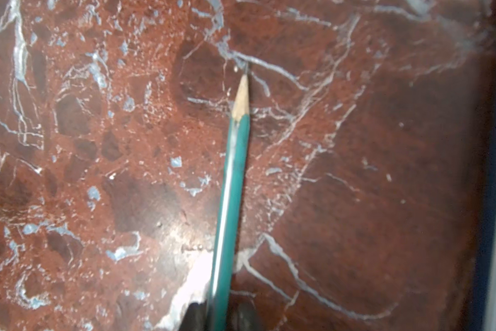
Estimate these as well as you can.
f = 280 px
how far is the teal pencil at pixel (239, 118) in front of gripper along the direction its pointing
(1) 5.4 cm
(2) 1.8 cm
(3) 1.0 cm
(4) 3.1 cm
4
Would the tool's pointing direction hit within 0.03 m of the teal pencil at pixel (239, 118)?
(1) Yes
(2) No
2
